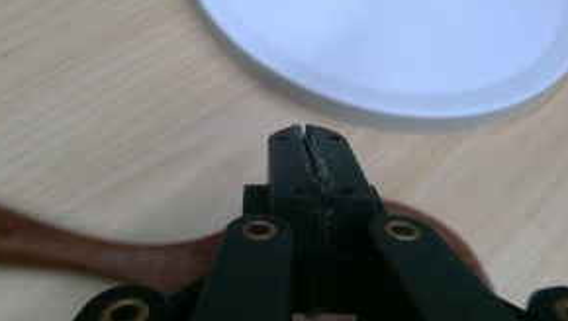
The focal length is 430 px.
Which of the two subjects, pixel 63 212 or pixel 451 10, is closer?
pixel 63 212

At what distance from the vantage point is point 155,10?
19.3cm

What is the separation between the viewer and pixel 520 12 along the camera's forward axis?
20.3cm

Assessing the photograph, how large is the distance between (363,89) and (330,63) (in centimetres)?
1.8

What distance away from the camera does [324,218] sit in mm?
79

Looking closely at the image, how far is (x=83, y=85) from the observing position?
0.173m

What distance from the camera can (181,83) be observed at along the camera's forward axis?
7.01 inches

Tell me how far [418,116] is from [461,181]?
31 mm

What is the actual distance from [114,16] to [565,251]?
211mm

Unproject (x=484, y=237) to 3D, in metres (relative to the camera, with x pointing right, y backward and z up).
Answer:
(0.075, -0.164, -0.029)

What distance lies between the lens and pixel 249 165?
16.6cm

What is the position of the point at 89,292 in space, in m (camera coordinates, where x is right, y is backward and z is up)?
(-0.065, -0.141, -0.044)

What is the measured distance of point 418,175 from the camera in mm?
172

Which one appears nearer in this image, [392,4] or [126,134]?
[126,134]

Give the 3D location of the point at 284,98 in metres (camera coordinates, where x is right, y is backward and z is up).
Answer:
(0.000, -0.180, 0.026)

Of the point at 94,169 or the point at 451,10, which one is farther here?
the point at 451,10

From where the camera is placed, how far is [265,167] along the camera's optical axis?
166 millimetres

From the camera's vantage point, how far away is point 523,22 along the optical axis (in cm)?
20.0

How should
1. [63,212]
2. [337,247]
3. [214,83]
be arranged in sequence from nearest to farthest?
[337,247] → [63,212] → [214,83]

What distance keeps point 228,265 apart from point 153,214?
9.8cm

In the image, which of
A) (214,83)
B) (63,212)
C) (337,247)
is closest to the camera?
(337,247)

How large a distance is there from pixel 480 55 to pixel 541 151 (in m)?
0.048

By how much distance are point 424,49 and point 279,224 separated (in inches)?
5.61
